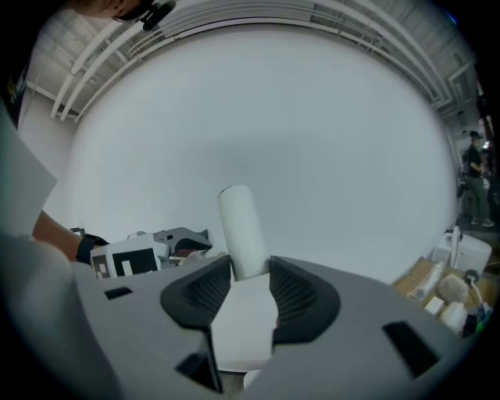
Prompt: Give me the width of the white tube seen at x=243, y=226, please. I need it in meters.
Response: I'd say 0.038 meters.

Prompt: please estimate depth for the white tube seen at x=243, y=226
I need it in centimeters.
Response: Roughly 11.3 centimeters.

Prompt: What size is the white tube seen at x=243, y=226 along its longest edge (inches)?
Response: I make the white tube seen at x=243, y=226 about 3.7 inches.

